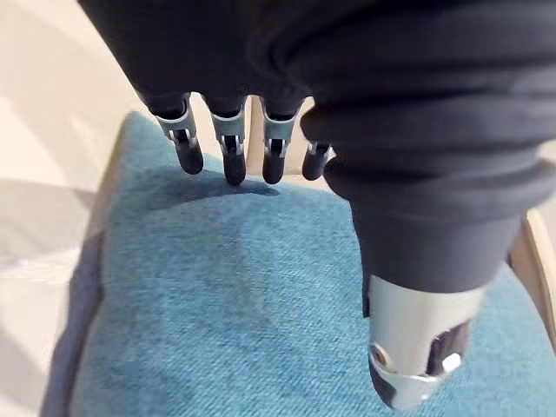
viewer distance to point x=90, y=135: 13.1cm
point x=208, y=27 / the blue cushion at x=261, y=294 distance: 11.9cm
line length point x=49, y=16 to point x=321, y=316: 20.4cm
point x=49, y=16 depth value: 12.5cm
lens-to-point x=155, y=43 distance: 7.5cm
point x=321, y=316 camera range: 14.4cm
